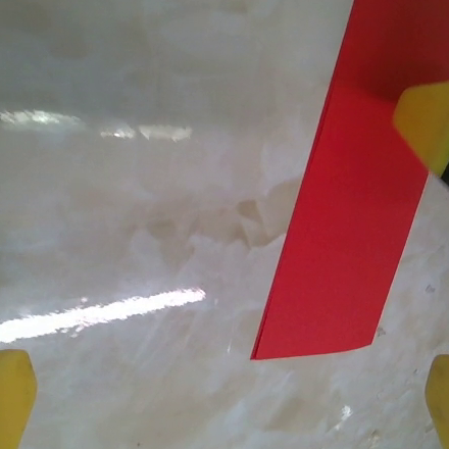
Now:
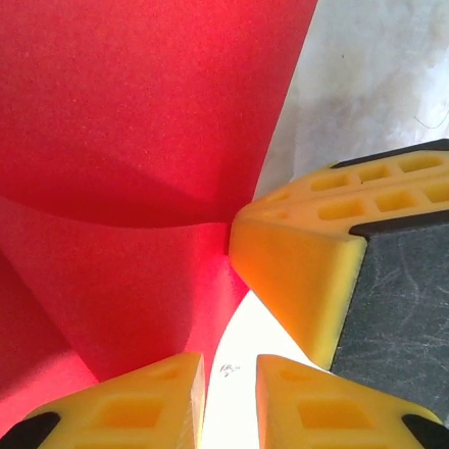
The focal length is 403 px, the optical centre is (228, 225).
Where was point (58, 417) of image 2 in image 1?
on the gripper
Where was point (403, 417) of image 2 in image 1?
on the gripper
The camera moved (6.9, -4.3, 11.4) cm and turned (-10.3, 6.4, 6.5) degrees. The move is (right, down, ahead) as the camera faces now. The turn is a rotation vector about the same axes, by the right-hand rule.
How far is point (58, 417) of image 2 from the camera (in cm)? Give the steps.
In image 1: it moves with the camera, so can't triangulate
Estimated depth ≈ 6.3 cm
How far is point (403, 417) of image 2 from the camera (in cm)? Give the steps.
In image 1: it moves with the camera, so can't triangulate
Estimated depth ≈ 6.3 cm
